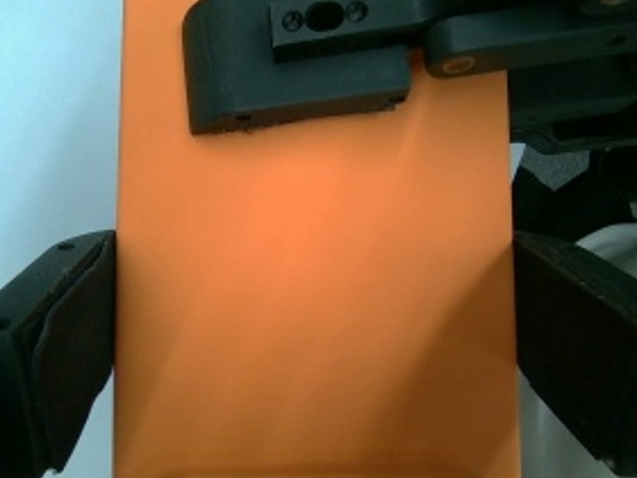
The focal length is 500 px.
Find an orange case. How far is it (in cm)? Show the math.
Location: (317, 372)
Opposite edges: (121, 259), (510, 259)
Size in the image = 510 − 121 = 389 px
Real size ≈ 6.7 cm
Distance from the camera = focal length × real size ÷ size in the image = 500 × 6.7 ÷ 389 = 8.6 cm
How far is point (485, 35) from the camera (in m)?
0.076
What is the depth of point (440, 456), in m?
0.085
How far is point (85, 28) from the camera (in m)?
0.223
